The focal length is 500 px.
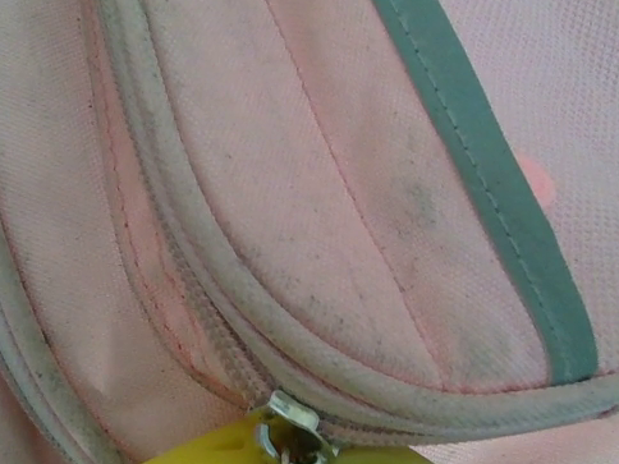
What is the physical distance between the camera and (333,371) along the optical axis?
0.237ft

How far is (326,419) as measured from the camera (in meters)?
0.075

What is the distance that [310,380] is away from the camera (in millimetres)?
74

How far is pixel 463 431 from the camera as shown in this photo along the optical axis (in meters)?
0.073
